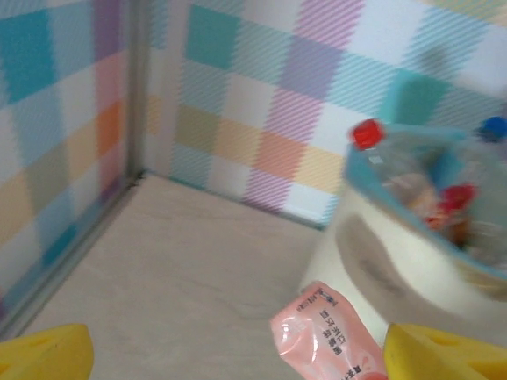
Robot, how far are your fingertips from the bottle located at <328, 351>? 18.9 cm.
